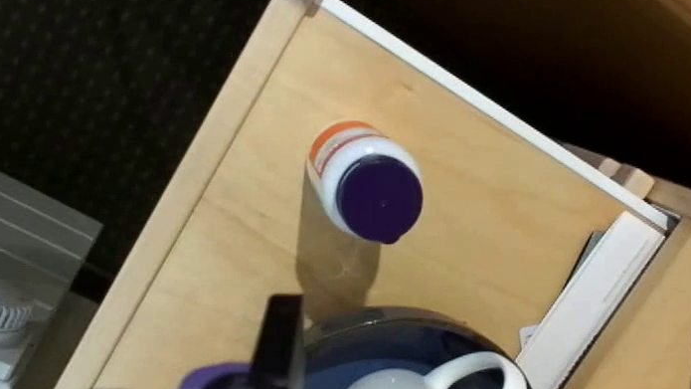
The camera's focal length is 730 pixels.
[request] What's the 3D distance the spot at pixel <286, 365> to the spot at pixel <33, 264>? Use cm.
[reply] Close to 72.7 centimeters.
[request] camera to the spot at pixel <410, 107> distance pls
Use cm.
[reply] The spot at pixel <410, 107> sits about 44.2 centimeters away.
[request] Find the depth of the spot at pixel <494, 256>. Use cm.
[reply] It's 46.9 centimeters away.
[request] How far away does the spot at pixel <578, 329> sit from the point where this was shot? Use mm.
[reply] That's 478 millimeters.
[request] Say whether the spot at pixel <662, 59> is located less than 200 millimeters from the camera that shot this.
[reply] no
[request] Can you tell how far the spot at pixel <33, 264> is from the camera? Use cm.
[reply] 77.8 centimeters or so.
